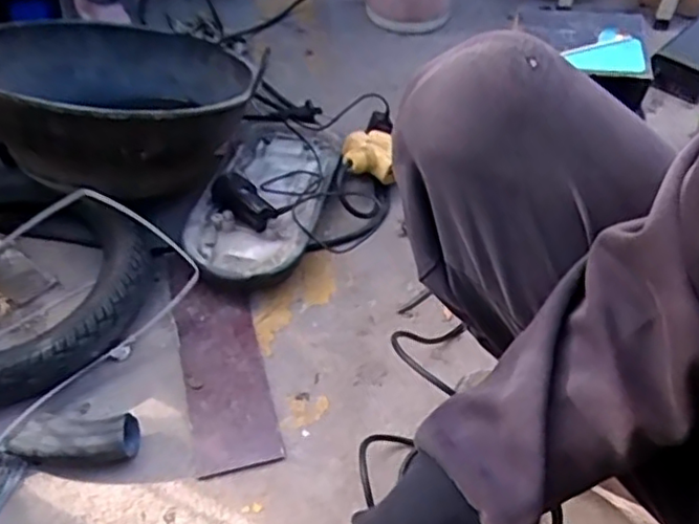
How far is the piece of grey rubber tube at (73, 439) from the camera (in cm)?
66.9
